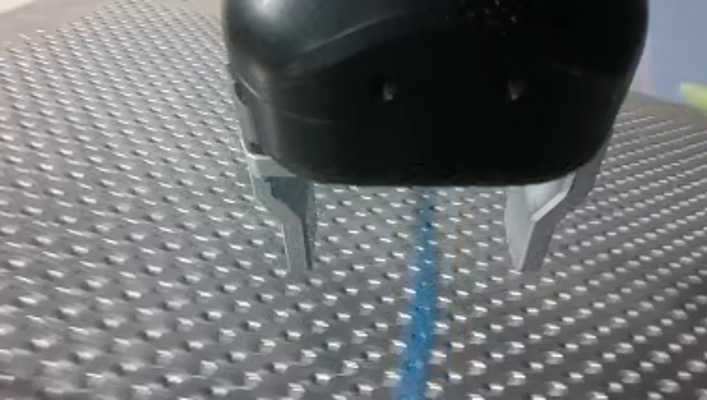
Looking at pixel (704, 109) and pixel (102, 79), the camera sits closer to pixel (102, 79).
With pixel (150, 318) set to zero depth, pixel (96, 201) sits at 0.07 m.
In this image, the depth of pixel (567, 293) is roughly 0.33 m.
distance from pixel (150, 318) to pixel (96, 201) is roughly 0.10 m
